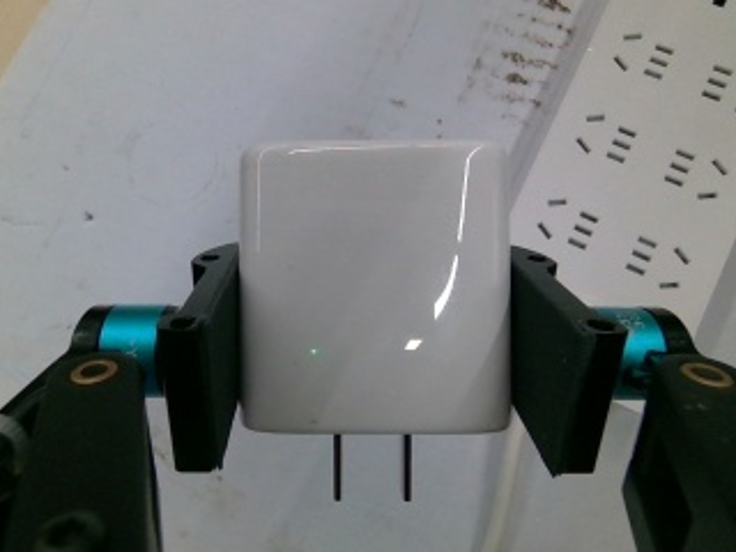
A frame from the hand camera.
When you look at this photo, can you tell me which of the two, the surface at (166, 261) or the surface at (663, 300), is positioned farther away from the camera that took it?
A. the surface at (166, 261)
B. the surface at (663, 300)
A
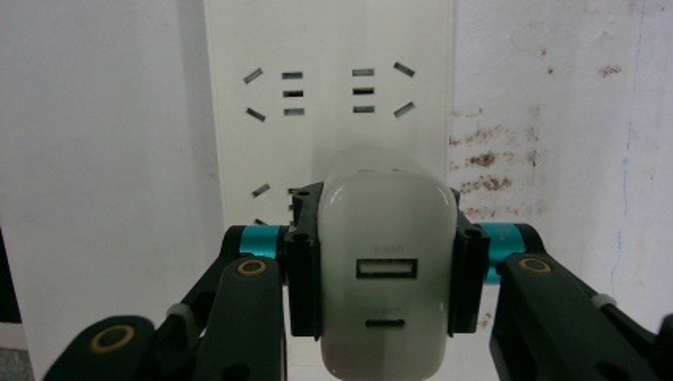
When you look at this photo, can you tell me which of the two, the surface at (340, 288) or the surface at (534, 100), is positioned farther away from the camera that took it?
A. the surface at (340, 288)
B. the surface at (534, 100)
B
